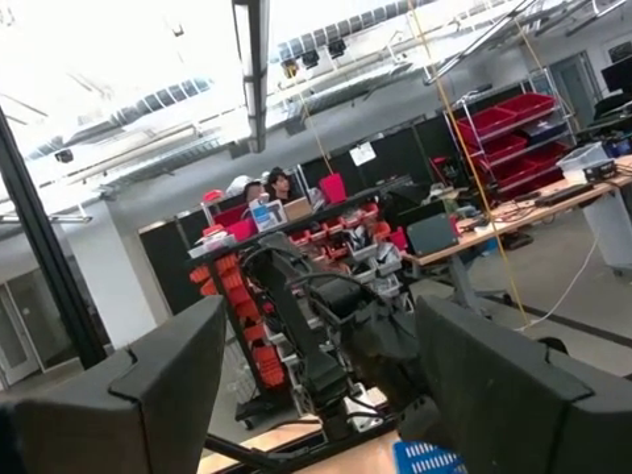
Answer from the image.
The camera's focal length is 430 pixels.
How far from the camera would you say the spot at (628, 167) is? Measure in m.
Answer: 2.635 m or so.
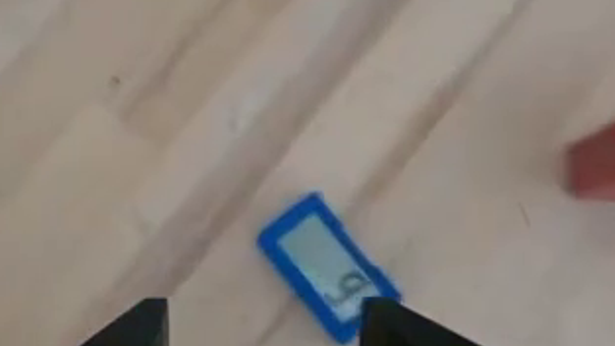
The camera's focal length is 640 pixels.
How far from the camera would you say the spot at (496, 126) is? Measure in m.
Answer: 0.314 m or so.
